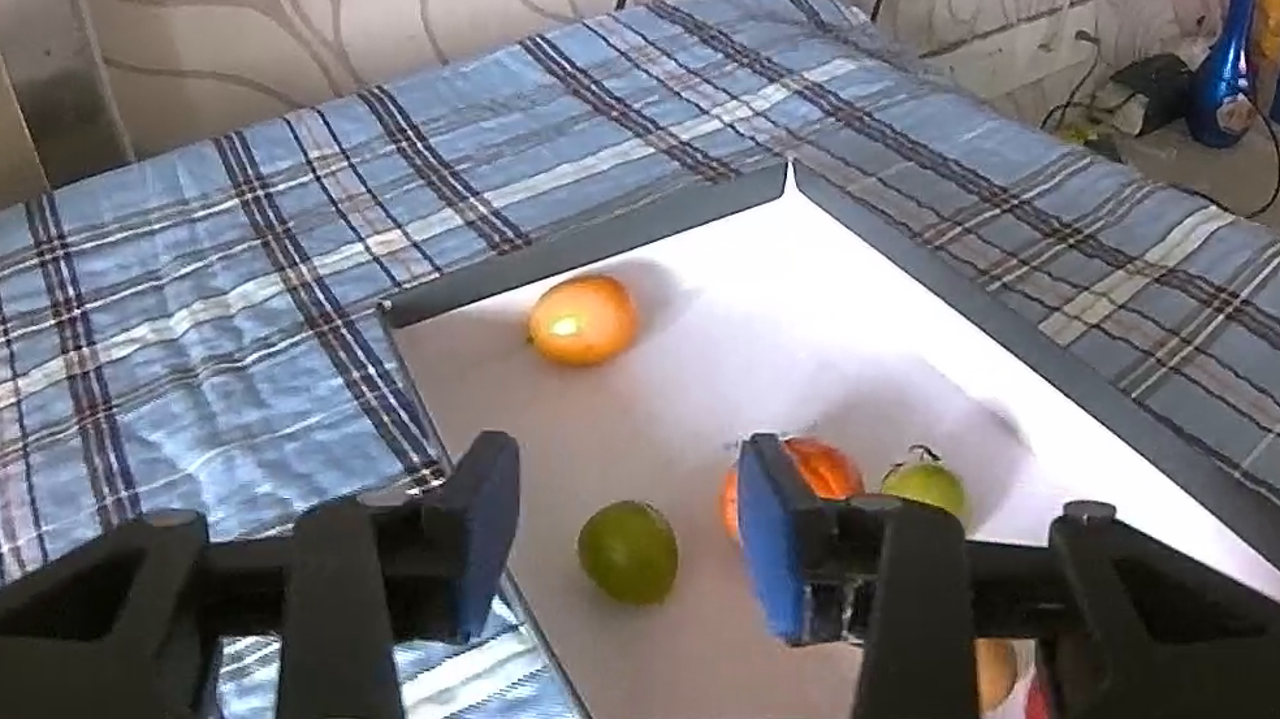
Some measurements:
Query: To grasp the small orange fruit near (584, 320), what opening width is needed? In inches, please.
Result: 1.5
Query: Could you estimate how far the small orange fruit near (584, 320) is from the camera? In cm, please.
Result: 33.6
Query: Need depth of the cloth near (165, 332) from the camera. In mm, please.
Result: 383
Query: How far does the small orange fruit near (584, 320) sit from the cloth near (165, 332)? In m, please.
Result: 0.190
